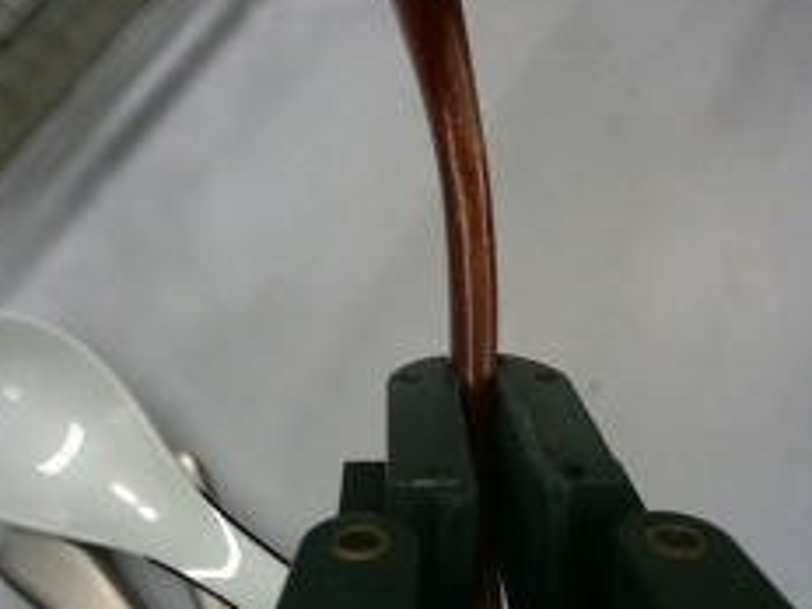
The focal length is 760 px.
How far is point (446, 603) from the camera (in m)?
0.075
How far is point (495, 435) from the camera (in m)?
0.093
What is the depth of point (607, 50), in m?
0.220
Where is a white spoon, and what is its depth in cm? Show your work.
Pixel: (19, 428)
Opposite edges: (63, 533), (120, 383)
Span in pixels = sqrt((120 - 63)**2 + (533 - 383)**2) = 160 px
True span ~ 3.5 cm
Distance from the camera = focal length * true span / span in pixels = 760 * 3.5 / 160 = 16.6 cm
